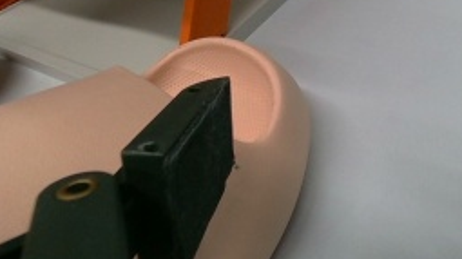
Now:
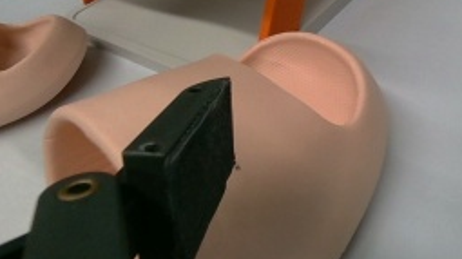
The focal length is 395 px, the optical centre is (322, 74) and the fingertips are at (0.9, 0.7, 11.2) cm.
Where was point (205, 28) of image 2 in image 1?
[127, 34]
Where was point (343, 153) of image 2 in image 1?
[254, 171]
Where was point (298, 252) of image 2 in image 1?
out of view
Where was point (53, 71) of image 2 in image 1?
out of view
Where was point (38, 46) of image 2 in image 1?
out of view
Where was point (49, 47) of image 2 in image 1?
out of view
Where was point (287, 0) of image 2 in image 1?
[209, 3]
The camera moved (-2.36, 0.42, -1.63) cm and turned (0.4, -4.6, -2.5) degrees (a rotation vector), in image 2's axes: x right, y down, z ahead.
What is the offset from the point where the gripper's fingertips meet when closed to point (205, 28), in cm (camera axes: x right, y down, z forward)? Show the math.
In image 1: (127, 34)
Lens distortion: small
Corrected for the turn = (127, 34) rotated by (-0.4, 4.6, 2.5) degrees = (167, 31)
Disparity in x = 167 - 205 = -38 px
Pixels from centre = 167 - 322 = -155 px
Depth = (focal length × move right - pixels from centre × move ahead) / disparity = (395 × (-2.36) - (-155) × (-1.63)) / (-38) = (-932.2 - 252.65) / (-38) = -1184.85 / (-38) = 31.2 cm
Right of the camera = (x - centre x) × depth / focal length = (205 - 322) × 31.2 / 395 = -9.2 cm
Down from the camera = (y - centre y) × depth / focal length = (28 - 74) × 31.2 / 395 = -3.6 cm
From the fingertips = (right, down, depth) - fingertips = (-9.2, -3.6, 31.2) - (0.9, 0.7, 11.2) = (-10.1, -4.3, 20.0) cm
If I closed now, would that point be between the fingertips? no
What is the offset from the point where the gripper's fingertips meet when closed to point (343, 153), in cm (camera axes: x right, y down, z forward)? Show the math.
In image 1: (254, 171)
Lens distortion: small
Corrected for the turn = (254, 171) rotated by (-0.4, 4.6, 2.5) degrees = (282, 171)
Disparity in x = 282 - 343 = -61 px
Pixels from centre = 282 - 322 = -40 px
Depth = (focal length × move right - pixels from centre × move ahead) / disparity = (395 × (-2.36) - (-40) × (-1.63)) / (-61) = (-932.2 - 65.2) / (-61) = -997.4 / (-61) = 16.4 cm
Right of the camera = (x - centre x) × depth / focal length = (343 - 322) × 16.4 / 395 = 0.9 cm
Down from the camera = (y - centre y) × depth / focal length = (153 - 74) × 16.4 / 395 = 3.3 cm
From the fingertips = (right, down, depth) - fingertips = (0.9, 3.3, 16.4) - (0.9, 0.7, 11.2) = (0.0, 2.6, 5.2) cm
If I closed now, would that point be between the fingertips? no
